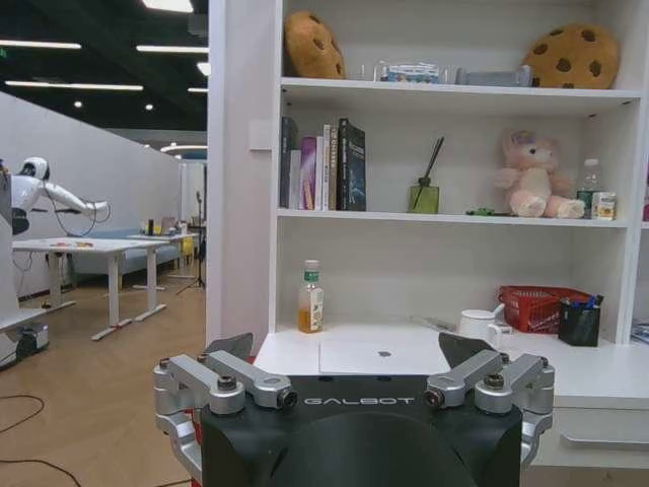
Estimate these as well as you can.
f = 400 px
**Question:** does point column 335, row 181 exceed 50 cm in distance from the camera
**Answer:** yes

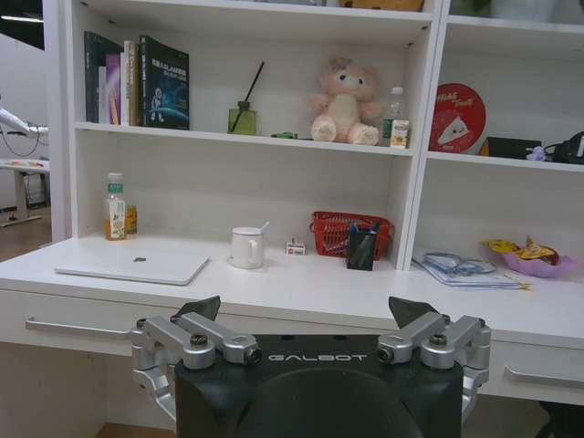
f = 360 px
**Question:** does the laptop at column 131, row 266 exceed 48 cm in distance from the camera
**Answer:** yes

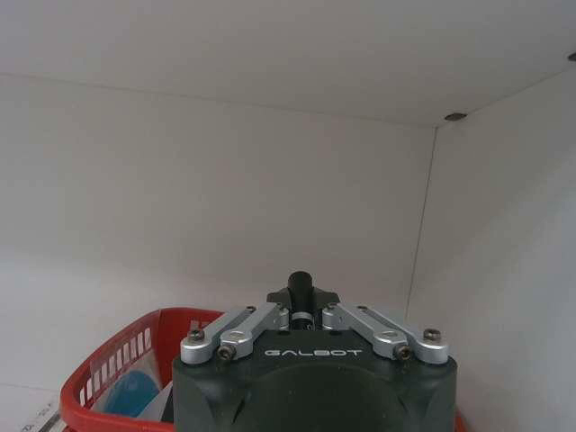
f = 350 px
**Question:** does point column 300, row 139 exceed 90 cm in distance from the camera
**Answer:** no

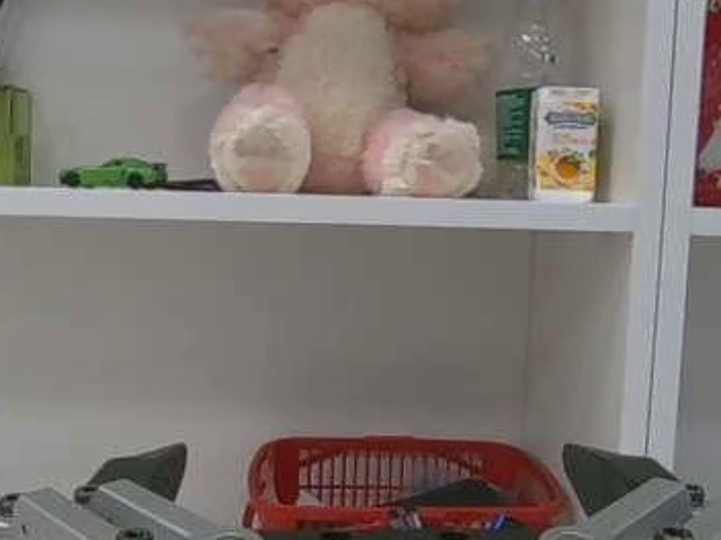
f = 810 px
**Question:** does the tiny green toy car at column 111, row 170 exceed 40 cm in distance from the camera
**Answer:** yes

